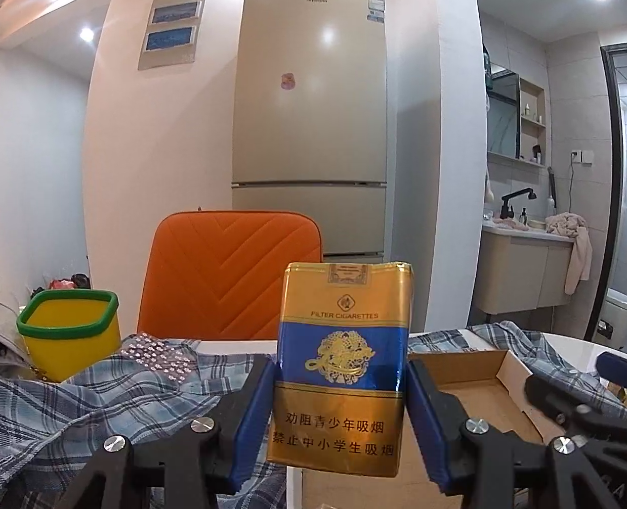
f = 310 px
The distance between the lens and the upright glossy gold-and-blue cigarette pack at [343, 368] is 0.11 meters.
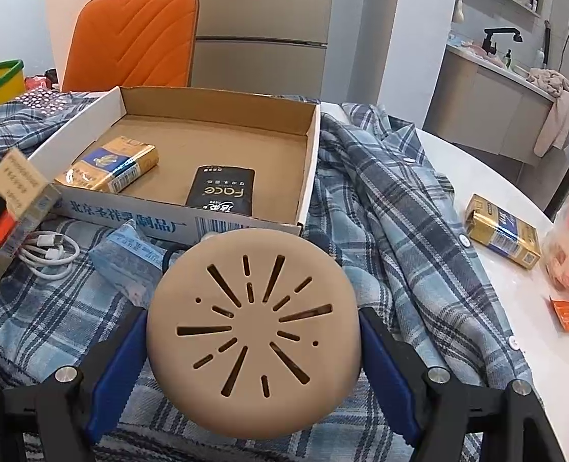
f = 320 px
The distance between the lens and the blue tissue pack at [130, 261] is 0.16 meters.
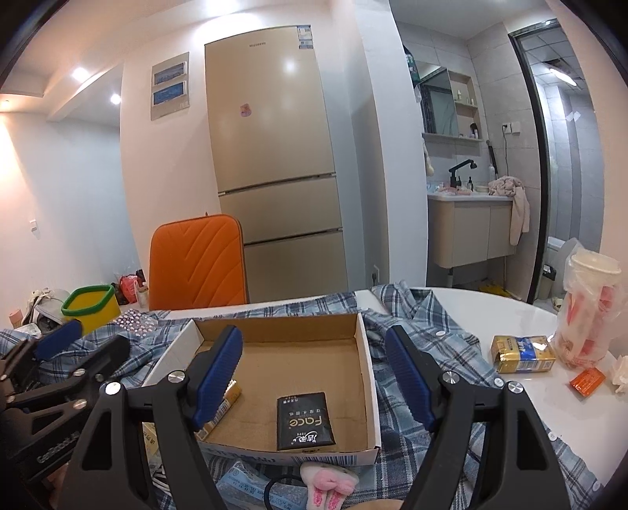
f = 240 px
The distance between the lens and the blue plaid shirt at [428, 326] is 0.29 meters.
